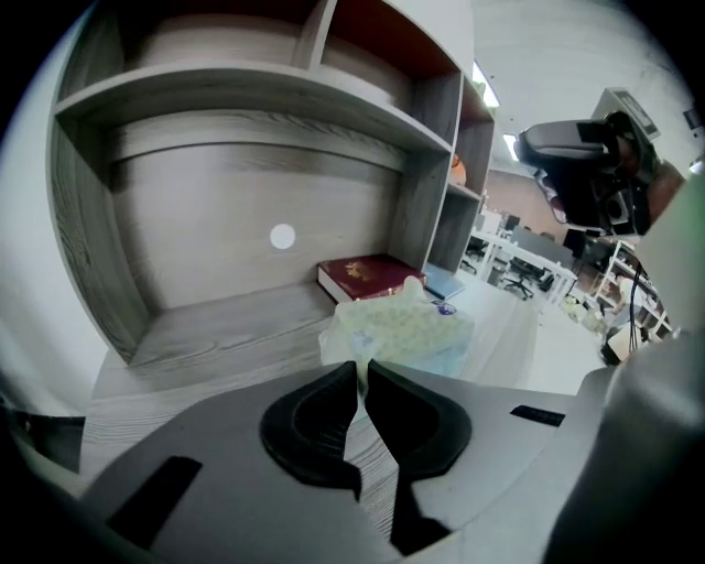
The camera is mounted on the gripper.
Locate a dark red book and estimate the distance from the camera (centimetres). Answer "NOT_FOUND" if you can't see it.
column 369, row 274, 36.0 cm
